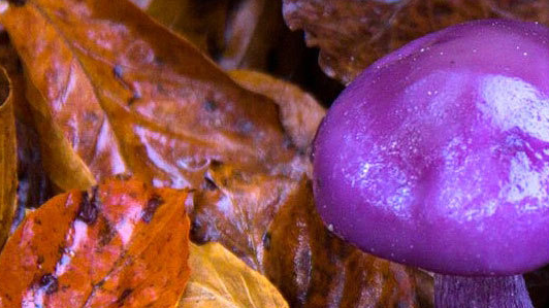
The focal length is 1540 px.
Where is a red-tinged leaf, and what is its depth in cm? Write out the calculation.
Position in the image: (136, 97)
Opposite edges: (8, 31), (299, 173)
Apparent size = sqrt((299 - 8)**2 + (173 - 31)**2) = 324 px
True size ~ 6.8 cm
Distance = focal length * true size / apparent size = 1540 * 6.8 / 324 = 32.3 cm
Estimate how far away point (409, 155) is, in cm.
25.2
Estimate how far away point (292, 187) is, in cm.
30.8
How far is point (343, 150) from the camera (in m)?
0.260
